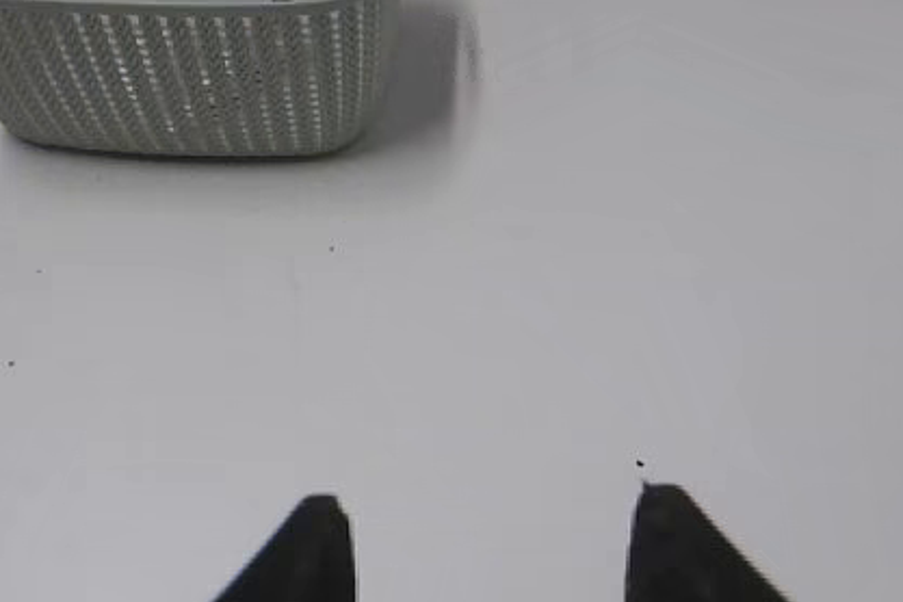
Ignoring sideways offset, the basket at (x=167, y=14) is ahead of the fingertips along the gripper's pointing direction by 13 inches.
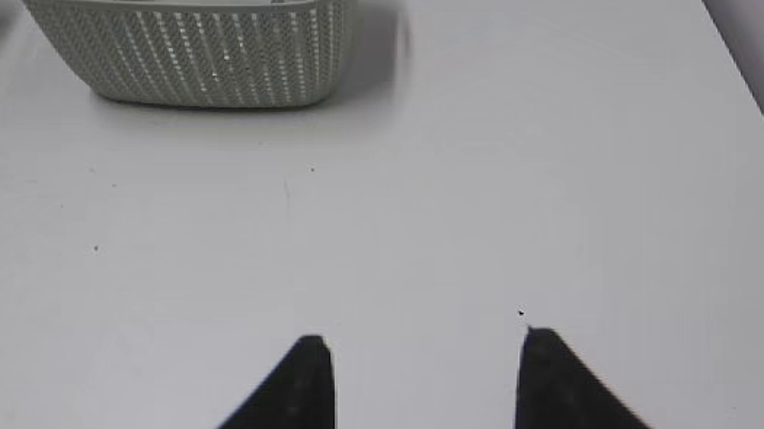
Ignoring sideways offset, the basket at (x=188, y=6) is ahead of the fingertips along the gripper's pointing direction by 13 inches.
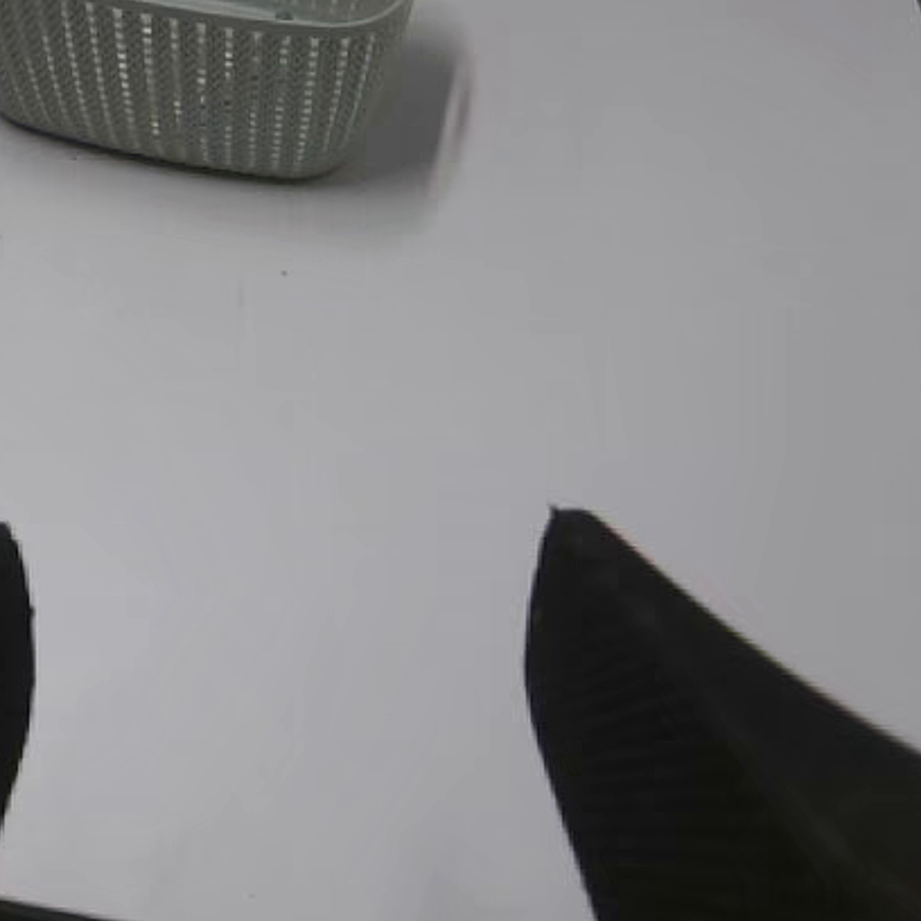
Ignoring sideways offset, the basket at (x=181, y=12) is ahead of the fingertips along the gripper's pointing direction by 13 inches.
